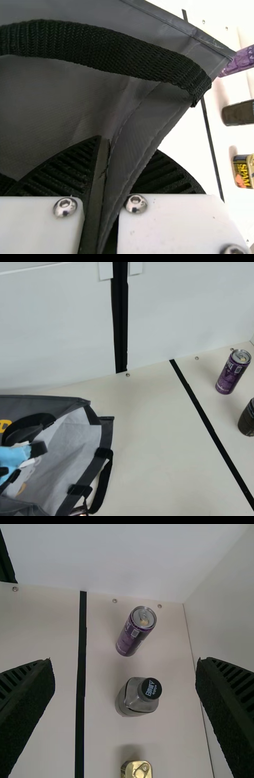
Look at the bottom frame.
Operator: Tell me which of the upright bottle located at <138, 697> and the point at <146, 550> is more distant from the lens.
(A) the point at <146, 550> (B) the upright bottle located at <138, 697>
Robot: A
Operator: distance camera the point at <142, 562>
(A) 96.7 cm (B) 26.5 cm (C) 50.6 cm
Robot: C
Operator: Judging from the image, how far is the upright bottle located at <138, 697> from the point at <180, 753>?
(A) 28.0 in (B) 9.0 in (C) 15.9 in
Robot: B
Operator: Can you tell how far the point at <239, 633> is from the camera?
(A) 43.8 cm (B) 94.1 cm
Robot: A
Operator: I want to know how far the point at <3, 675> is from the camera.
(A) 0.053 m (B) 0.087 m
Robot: B
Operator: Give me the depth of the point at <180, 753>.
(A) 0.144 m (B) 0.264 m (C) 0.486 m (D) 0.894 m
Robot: C
